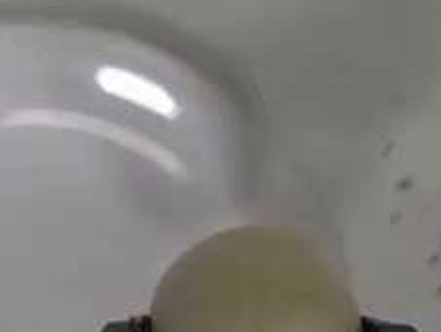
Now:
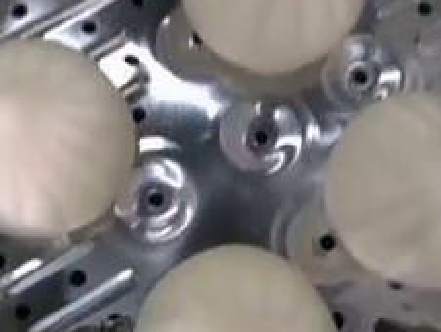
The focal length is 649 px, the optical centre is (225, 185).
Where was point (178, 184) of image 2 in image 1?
out of view
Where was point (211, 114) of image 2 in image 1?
out of view
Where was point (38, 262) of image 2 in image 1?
out of view
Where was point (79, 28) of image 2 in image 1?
out of view
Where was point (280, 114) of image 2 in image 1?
out of view
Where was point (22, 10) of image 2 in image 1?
out of view
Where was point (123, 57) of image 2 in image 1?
out of view
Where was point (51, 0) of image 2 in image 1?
out of view
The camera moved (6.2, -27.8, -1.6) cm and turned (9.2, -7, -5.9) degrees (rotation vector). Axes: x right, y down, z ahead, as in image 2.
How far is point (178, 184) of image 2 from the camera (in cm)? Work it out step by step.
Match in image 1: out of view, so can't triangulate
Depth by eye ≈ 26.7 cm
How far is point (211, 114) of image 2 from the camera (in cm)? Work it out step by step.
Match in image 1: out of view, so can't triangulate
Depth by eye ≈ 27.4 cm
